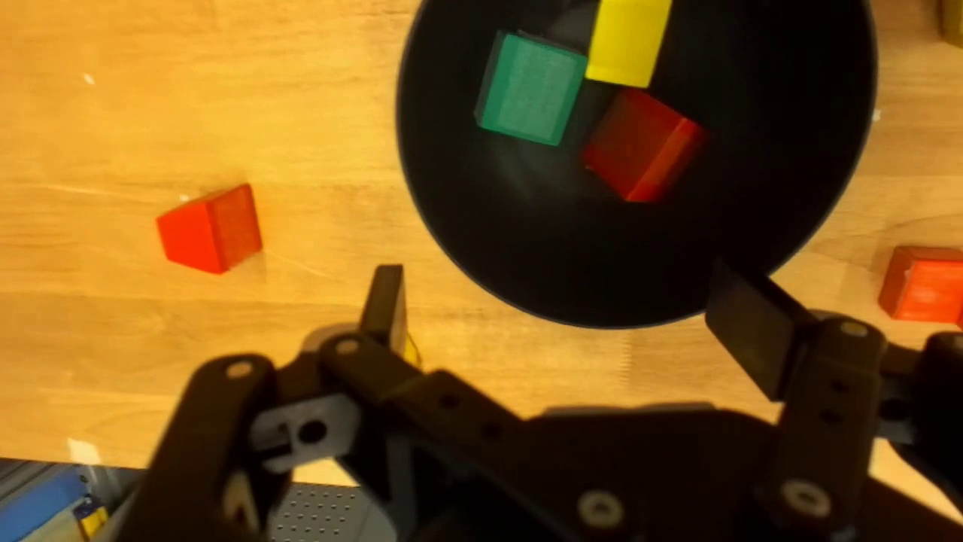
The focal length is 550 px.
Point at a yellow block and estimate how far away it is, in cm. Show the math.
Position in the image: (628, 41)
Opposite edges: (592, 32), (661, 45)
Span in pixels = √((661 - 592)² + (45 - 32)²) = 70 px
True span ≈ 2.9 cm
Depth = focal length × true span / span in pixels = 550 × 2.9 / 70 = 22.8 cm
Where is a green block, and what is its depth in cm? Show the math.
Position in the image: (533, 94)
Opposite edges: (513, 136), (545, 41)
Span in pixels = √((545 - 513)² + (136 - 41)²) = 100 px
True span ≈ 4.2 cm
Depth = focal length × true span / span in pixels = 550 × 4.2 / 100 = 23.1 cm
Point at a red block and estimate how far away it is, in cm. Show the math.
Position in the image: (639, 147)
Opposite edges: (613, 189), (668, 106)
Span in pixels = √((668 - 613)² + (189 - 106)²) = 100 px
True span ≈ 4.4 cm
Depth = focal length × true span / span in pixels = 550 × 4.4 / 100 = 24.2 cm
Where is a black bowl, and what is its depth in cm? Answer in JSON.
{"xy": [602, 278], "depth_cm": 25.3}
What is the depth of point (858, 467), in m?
0.073
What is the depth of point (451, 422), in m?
0.082
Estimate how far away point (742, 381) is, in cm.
30.0
